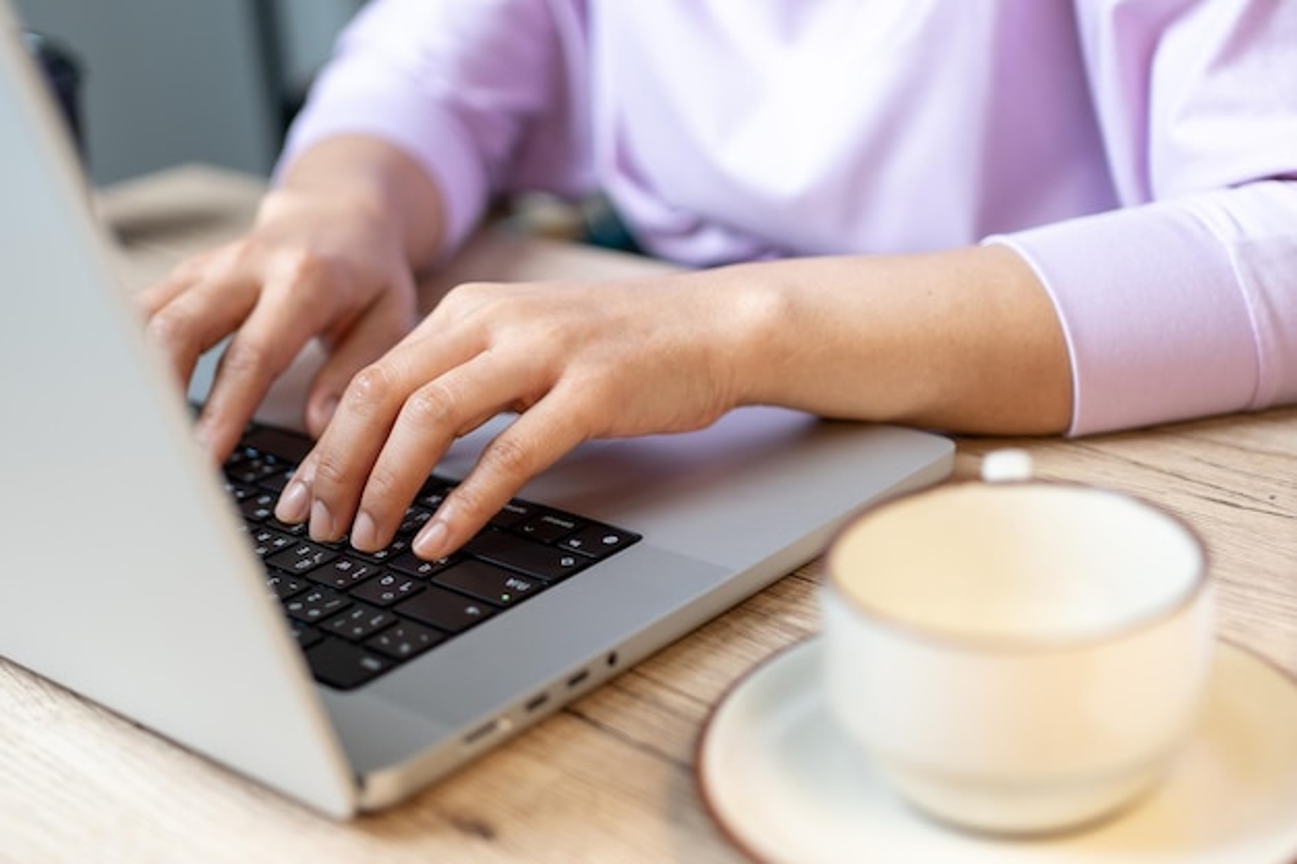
Do you know how wide the white coffee cup seen at (1016, 649) is in inches? A rough figure will do. Answer: Approximately 4 in.
Is the white coffee cup seen at (1016, 649) farther from the camera than the black keyboard key seen at (525, 556), or is it the other way around? Answer: The black keyboard key.
